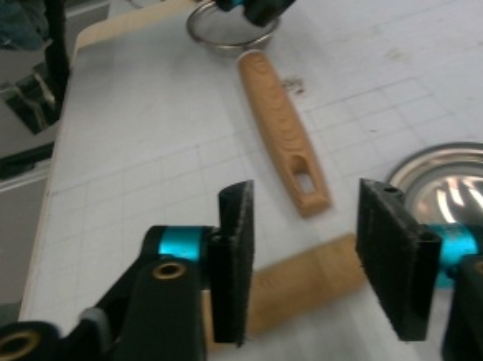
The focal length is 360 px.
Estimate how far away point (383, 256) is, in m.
0.088
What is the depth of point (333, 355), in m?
0.133
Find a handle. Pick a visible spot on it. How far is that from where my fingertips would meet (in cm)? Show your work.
Where the fingertips would meet: at (299, 217), depth ≈ 11.2 cm
Handle: at (289, 144), depth ≈ 18.0 cm
Forward = object depth - fingertip depth = 18.0 - 11.2 = 6.8 cm
Right of the fingertips ≈ 0.1 cm
Down from the fingertips ≈ -3.3 cm
Distance = sqrt(forward^2 + right^2 + down^2) = sqrt(6.8^2 + 0.1^2 + (-3.3)^2) = 7.6 cm
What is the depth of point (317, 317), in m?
0.143
